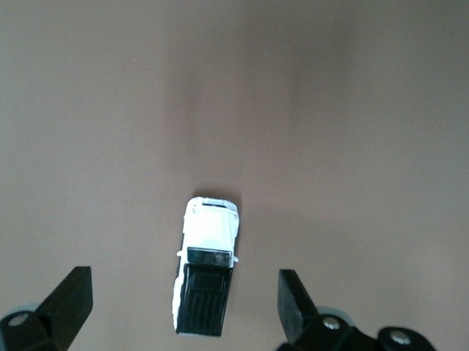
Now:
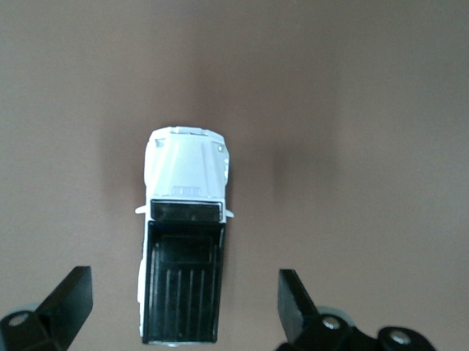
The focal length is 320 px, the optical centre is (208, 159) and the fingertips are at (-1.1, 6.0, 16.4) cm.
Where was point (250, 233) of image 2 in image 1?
[251, 265]
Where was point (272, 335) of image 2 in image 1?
[258, 332]
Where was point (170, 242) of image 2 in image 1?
[198, 277]
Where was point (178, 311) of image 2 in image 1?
[198, 317]
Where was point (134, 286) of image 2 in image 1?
[170, 293]
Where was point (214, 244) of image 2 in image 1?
[224, 280]
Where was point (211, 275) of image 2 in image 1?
[220, 298]
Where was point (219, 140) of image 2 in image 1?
[233, 211]
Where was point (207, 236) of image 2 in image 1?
[221, 275]
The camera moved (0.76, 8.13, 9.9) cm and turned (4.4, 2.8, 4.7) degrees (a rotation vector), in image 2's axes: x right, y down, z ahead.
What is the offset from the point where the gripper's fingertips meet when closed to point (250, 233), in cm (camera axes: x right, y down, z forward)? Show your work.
In image 1: (251, 265)
Lens distortion: small
With the camera's turn undone = (251, 265) rotated by (-4.4, -2.8, -4.7) degrees = (246, 289)
Disparity in y = 289 - 233 = 56 px
Pixels from centre = 289 - 159 = 130 px
Depth = (focal length * move down - pixels from centre * move ahead) / disparity = (320 * 8.13 - 130 * 9.9) / 56 = (2601.6 - 1287) / 56 = 1314.6 / 56 = 23.5 cm
Right of the camera = (x - centre x) * depth / focal length = (250 - 208) * 23.5 / 320 = 3.1 cm
Down from the camera = (y - centre y) * depth / focal length = (233 - 159) * 23.5 / 320 = 5.4 cm
From the fingertips = (right, down, depth) - fingertips = (3.1, 5.4, 23.5) - (-1.1, 6.0, 16.4) = (4.2, -0.6, 7.1) cm
Between the fingers? no
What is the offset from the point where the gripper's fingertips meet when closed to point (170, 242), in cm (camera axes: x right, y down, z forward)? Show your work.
In image 1: (198, 277)
Lens distortion: small
With the camera's turn undone = (198, 277) rotated by (-4.4, -2.8, -4.7) degrees = (193, 307)
Disparity in y = 307 - 242 = 65 px
Pixels from centre = 307 - 159 = 148 px
Depth = (focal length * move down - pixels from centre * move ahead) / disparity = (320 * 8.13 - 148 * 9.9) / 65 = (2601.6 - 1465.2) / 65 = 1136.4 / 65 = 17.5 cm
Right of the camera = (x - centre x) * depth / focal length = (170 - 208) * 17.5 / 320 = -2.1 cm
Down from the camera = (y - centre y) * depth / focal length = (242 - 159) * 17.5 / 320 = 4.5 cm
From the fingertips = (right, down, depth) - fingertips = (-2.1, 4.5, 17.5) - (-1.1, 6.0, 16.4) = (-1.0, -1.5, 1.1) cm
Between the fingers? maybe
